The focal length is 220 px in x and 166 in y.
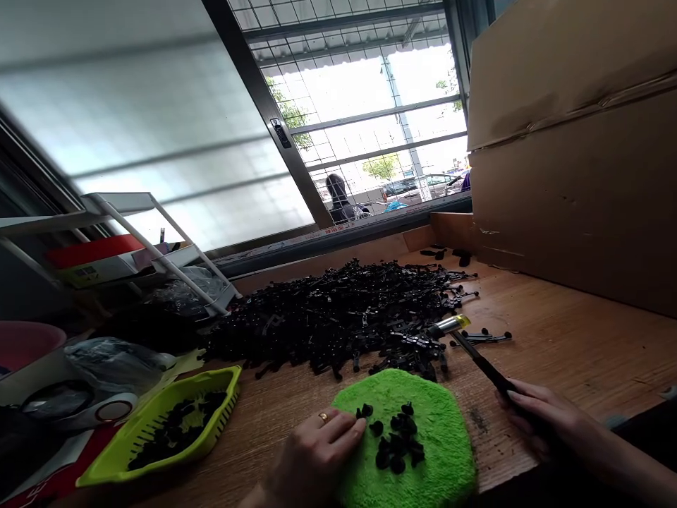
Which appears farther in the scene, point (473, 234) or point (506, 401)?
point (473, 234)

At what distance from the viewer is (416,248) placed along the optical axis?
980mm

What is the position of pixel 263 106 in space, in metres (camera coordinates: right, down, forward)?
(-0.241, -0.647, 0.767)

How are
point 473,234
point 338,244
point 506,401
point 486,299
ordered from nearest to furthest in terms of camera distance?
point 506,401 < point 486,299 < point 473,234 < point 338,244

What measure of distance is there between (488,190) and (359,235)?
19.55 inches

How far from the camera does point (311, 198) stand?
0.887m

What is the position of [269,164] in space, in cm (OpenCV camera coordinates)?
(-25.7, -45.1, 87.9)

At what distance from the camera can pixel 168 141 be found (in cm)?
84.1

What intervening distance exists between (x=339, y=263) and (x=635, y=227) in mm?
803

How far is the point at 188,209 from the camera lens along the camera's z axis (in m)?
0.935

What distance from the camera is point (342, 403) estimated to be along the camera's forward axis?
1.085ft

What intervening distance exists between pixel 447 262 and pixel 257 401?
2.345 feet

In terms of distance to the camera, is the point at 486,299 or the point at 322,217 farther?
the point at 322,217

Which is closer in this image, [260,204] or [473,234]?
[473,234]

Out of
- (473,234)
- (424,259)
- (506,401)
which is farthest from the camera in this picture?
(424,259)

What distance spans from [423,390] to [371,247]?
0.697 metres

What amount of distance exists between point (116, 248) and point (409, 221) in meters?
0.947

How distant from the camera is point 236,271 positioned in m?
0.939

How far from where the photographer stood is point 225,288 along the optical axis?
883 millimetres

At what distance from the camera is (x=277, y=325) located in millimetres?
554

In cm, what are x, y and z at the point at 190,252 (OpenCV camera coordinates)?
(-49.7, -0.5, 81.1)

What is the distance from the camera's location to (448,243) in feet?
2.862

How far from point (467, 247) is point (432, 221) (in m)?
0.267
